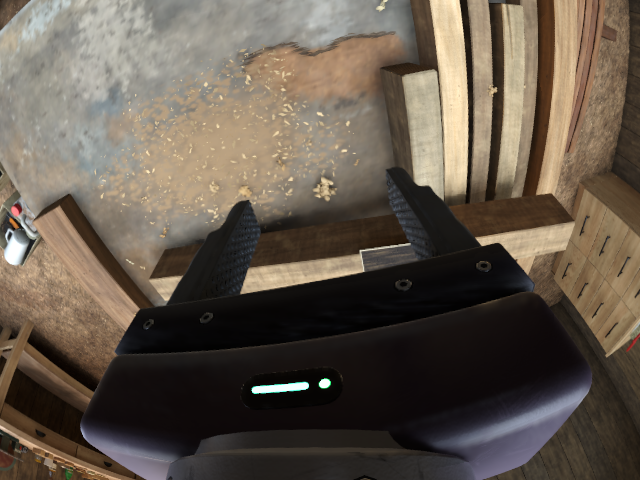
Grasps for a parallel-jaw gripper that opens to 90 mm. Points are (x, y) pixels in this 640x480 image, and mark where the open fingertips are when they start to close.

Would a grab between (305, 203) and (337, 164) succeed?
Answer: Yes

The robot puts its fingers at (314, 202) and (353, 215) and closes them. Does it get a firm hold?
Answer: No

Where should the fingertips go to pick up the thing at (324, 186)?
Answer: [[306, 193], [341, 182]]

